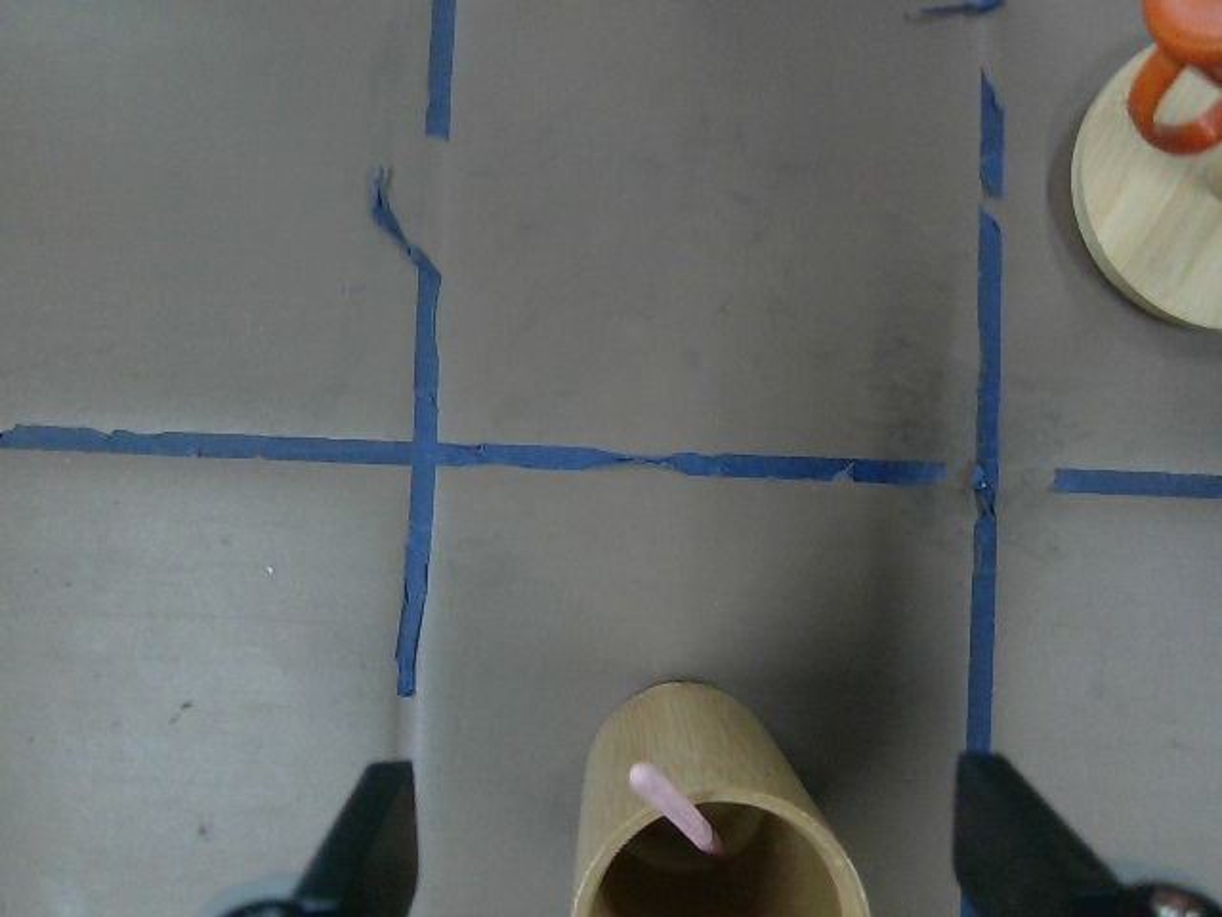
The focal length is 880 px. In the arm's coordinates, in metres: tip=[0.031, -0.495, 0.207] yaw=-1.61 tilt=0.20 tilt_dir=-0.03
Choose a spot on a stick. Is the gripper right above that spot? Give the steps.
Stick: at (671, 803)
Going straight down, the gripper lands at: (648, 652)
Offset right in the image ≈ 0.002 m
Offset up in the image ≈ -0.026 m
Image right, in the arm's axes = (cos(yaw), sin(yaw)) = (cos(-1.61), sin(-1.61)) = (-0.039, -0.999)
Image up, in the arm's axes = (-sin(yaw), cos(yaw)) = (0.999, -0.039)
Move = offset right × image right + offset up × image up = 0.002 × (-0.039, -0.999) + (-0.026) × (0.999, -0.039) = (-0.026, -0.001) m
Target = tip + move = (0.031, -0.495) + (-0.026, -0.001) = (0.005, -0.496) m
Distance to move = √((-0.026)² + (-0.001)²) = 0.026 m
Lined up (within 0.02 m)? 0.026 ≥ 0.02, so no
